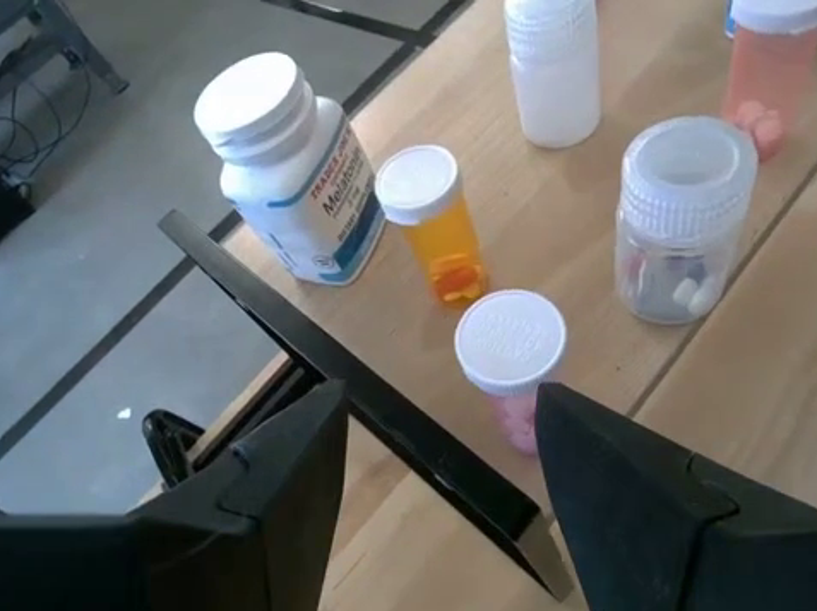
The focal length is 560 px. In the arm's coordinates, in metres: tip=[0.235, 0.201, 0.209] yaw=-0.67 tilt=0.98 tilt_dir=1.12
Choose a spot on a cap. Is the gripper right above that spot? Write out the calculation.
Cap: at (509, 334)
Spot straight below the gripper: (494, 475)
Gap right in the picture ≈ 0.012 m
Gap up in the picture ≈ 0.024 m
Picture right, in the arm's axes = (cos(yaw), sin(yaw)) = (cos(-0.67), sin(-0.67)) = (0.784, -0.621)
Picture up, in the arm's axes = (-sin(yaw), cos(yaw)) = (0.621, 0.784)
Move = gap right · picture right + gap up · picture up = 0.012 · (0.784, -0.621) + 0.024 · (0.621, 0.784) = (0.024, 0.011) m
New position = tip + move = (0.235, 0.201) + (0.024, 0.011) = (0.259, 0.212) m
Length of the move = √(0.024² + 0.011²) = 0.026 m
Lined up (within 0.02 m)? 0.026 ≥ 0.02, so no
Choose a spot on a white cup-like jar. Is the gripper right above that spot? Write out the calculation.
White cup-like jar: at (692, 160)
Spot straight below the gripper: (494, 475)
Gap right in the picture ≈ 0.065 m
Gap up in the picture ≈ 0.069 m
Picture right, in the arm's axes = (cos(yaw), sin(yaw)) = (cos(-0.67), sin(-0.67)) = (0.784, -0.621)
Picture up, in the arm's axes = (-sin(yaw), cos(yaw)) = (0.621, 0.784)
Move = gap right · picture right + gap up · picture up = 0.065 · (0.784, -0.621) + 0.069 · (0.621, 0.784) = (0.094, 0.014) m
New position = tip + move = (0.235, 0.201) + (0.094, 0.014) = (0.329, 0.215) m
Length of the move = √(0.094² + 0.014²) = 0.095 m
Lined up (within 0.02 m)? 0.095 ≥ 0.02, so no
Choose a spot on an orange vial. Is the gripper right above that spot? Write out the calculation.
Orange vial: at (418, 182)
Spot straight below the gripper: (494, 475)
Gap right in the picture ≈ -0.009 m
Gap up in the picture ≈ 0.081 m
Picture right, in the arm's axes = (cos(yaw), sin(yaw)) = (cos(-0.67), sin(-0.67)) = (0.784, -0.621)
Picture up, in the arm's axes = (-sin(yaw), cos(yaw)) = (0.621, 0.784)
Move = gap right · picture right + gap up · picture up = -0.009 · (0.784, -0.621) + 0.081 · (0.621, 0.784) = (0.043, 0.069) m
New position = tip + move = (0.235, 0.201) + (0.043, 0.069) = (0.278, 0.270) m
Length of the move = √(0.043² + 0.069²) = 0.081 m
Lined up (within 0.02 m)? 0.081 ≥ 0.02, so no
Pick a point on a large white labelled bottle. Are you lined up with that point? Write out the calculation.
Large white labelled bottle: at (297, 178)
Spot straight below the gripper: (494, 475)
Gap right in the picture ≈ -0.053 m
Gap up in the picture ≈ 0.099 m
Picture right, in the arm's axes = (cos(yaw), sin(yaw)) = (cos(-0.67), sin(-0.67)) = (0.784, -0.621)
Picture up, in the arm's axes = (-sin(yaw), cos(yaw)) = (0.621, 0.784)
Move = gap right · picture right + gap up · picture up = -0.053 · (0.784, -0.621) + 0.099 · (0.621, 0.784) = (0.020, 0.111) m
New position = tip + move = (0.235, 0.201) + (0.020, 0.111) = (0.255, 0.312) m
Length of the move = √(0.020² + 0.111²) = 0.113 m
Lined up (within 0.02 m)? 0.113 ≥ 0.02, so no
